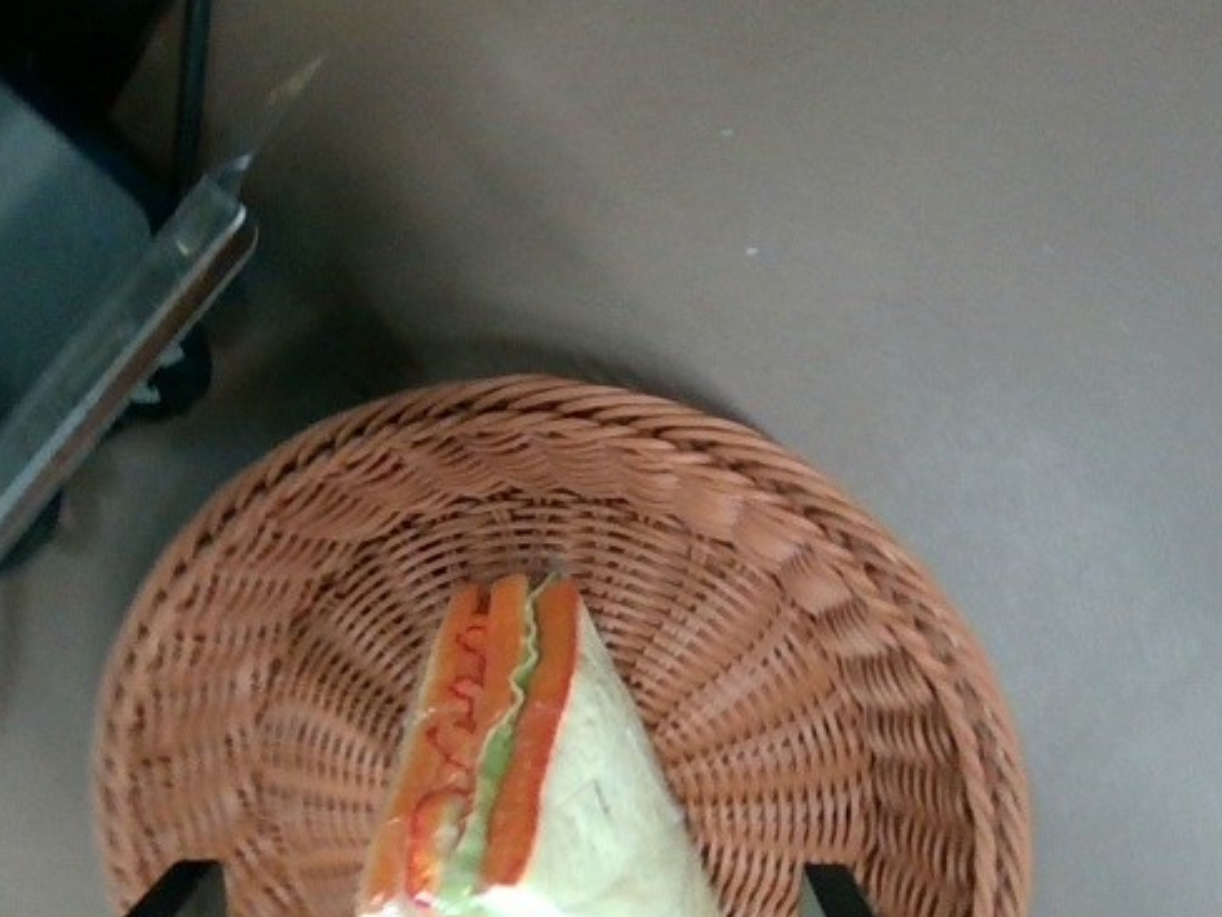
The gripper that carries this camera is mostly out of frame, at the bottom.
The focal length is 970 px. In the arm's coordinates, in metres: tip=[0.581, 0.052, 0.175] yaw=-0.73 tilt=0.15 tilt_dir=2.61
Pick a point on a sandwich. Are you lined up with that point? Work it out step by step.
Sandwich: at (517, 805)
Spot straight below the gripper: (608, 668)
Error right in the picture ≈ -0.015 m
Error up in the picture ≈ -0.016 m
Picture right, in the arm's axes = (cos(yaw), sin(yaw)) = (cos(-0.73), sin(-0.73)) = (0.745, -0.667)
Picture up, in the arm's axes = (-sin(yaw), cos(yaw)) = (0.667, 0.745)
Move = error right × picture right + error up × picture up = -0.015 × (0.745, -0.667) + (-0.016) × (0.667, 0.745) = (-0.022, -0.002) m
Target = tip + move = (0.581, 0.052) + (-0.022, -0.002) = (0.559, 0.050) m
Length of the move = √((-0.022)² + (-0.002)²) = 0.022 m
Lined up (within 0.02 m)? 0.022 ≥ 0.02, so no
